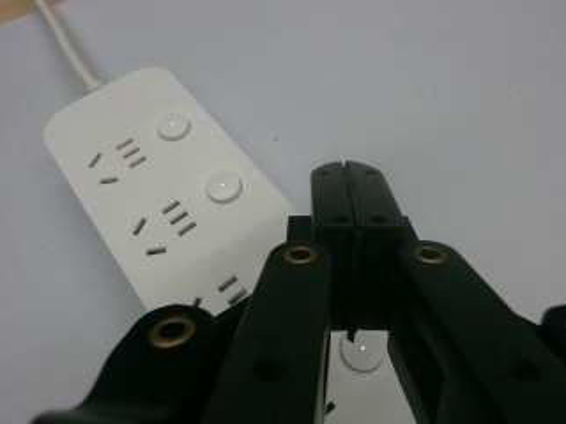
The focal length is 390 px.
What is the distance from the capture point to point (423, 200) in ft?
0.615

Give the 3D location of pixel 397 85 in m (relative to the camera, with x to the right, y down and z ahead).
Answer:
(0.069, -0.076, 0.225)

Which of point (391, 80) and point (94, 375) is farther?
point (391, 80)

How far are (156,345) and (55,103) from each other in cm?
23.1

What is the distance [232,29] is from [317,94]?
8.3 cm

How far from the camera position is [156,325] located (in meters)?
0.063

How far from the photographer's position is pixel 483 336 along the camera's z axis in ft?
0.179

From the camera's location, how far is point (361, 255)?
0.275ft

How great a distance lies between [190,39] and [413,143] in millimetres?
162

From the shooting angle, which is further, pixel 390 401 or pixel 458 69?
pixel 458 69

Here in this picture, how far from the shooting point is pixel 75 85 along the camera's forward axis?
0.246m

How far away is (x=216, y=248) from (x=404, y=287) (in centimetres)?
9.2

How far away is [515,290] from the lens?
0.162 m

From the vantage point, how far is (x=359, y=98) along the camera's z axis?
0.731ft

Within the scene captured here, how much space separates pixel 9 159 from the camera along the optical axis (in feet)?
0.734

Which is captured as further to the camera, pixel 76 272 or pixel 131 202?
pixel 76 272

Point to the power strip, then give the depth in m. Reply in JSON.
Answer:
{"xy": [149, 181], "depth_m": 0.169}

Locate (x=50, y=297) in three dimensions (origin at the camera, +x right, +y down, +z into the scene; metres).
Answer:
(-0.105, 0.039, 0.183)
